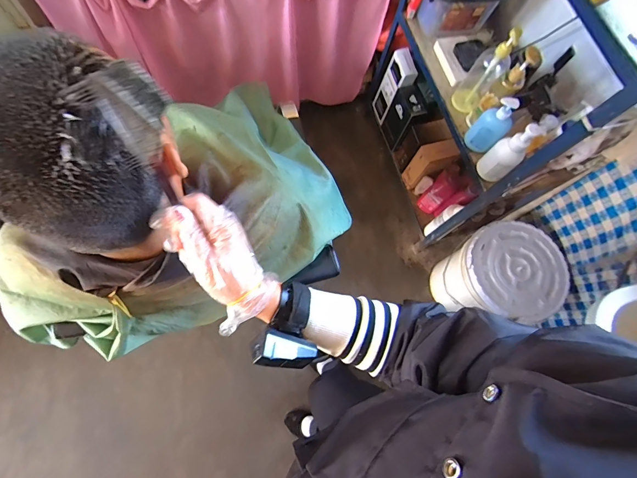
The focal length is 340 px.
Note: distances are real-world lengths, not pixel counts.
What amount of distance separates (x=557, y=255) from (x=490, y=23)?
972 millimetres

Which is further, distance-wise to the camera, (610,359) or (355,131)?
(355,131)

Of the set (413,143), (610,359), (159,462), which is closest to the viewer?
(610,359)

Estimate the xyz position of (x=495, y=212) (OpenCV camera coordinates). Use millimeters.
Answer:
(674, -99, 1276)

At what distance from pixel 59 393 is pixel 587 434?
1.544 m

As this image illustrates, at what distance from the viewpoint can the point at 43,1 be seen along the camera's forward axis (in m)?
1.003

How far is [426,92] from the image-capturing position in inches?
53.36

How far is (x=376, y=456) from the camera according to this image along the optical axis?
0.757 feet

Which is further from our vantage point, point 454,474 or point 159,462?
point 159,462

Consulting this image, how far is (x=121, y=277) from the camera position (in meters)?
0.423

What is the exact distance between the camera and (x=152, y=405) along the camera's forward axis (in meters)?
1.173

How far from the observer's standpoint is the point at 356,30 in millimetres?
1321

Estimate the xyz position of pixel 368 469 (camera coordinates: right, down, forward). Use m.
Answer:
(0.034, 0.155, 0.226)

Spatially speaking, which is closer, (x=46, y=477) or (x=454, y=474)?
(x=454, y=474)

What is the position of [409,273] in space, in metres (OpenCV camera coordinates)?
(0.405, 0.153, 1.494)

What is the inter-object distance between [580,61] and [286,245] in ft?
3.445

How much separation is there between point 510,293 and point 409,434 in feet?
3.550

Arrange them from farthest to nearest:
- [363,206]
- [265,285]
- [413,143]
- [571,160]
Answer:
[363,206] → [413,143] → [571,160] → [265,285]

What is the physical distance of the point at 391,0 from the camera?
48.21 inches

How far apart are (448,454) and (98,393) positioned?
53.71 inches

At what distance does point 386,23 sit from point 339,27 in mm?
183

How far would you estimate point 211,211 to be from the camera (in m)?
0.338

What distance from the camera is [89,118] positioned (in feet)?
0.840
